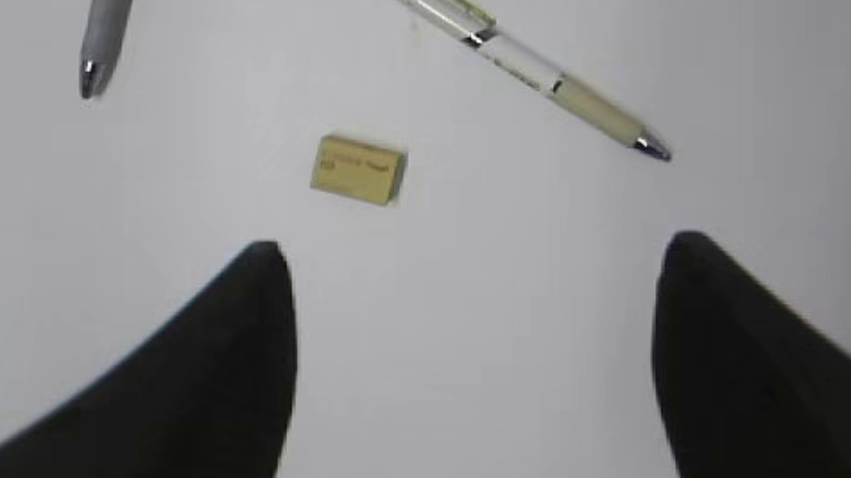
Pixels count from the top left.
**How broad is the eraser? Give it in inches. Answer in JSON.**
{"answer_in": 0.9}

**What would a ruler say the eraser is, lengthwise? Give it in inches. Answer in JSON.**
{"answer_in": 1.4}

